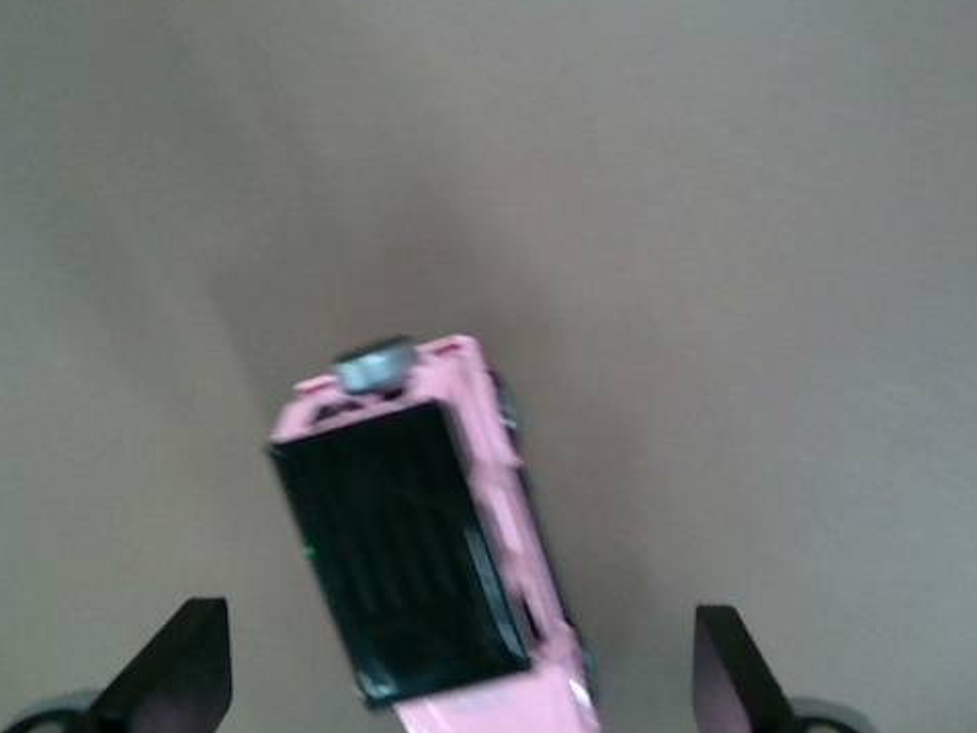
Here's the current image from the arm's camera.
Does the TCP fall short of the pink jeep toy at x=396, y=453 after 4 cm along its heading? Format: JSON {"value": false}
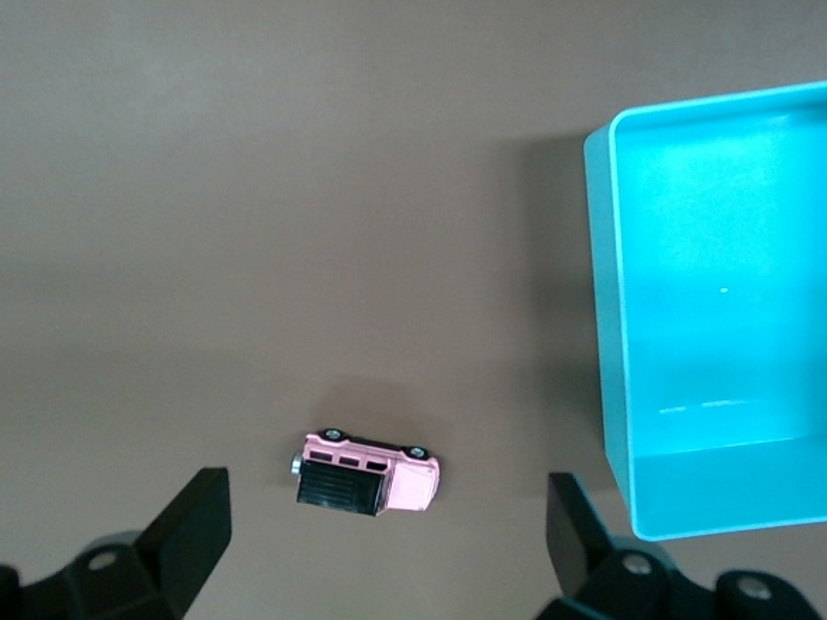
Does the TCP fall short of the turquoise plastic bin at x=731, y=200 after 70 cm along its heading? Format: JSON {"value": false}
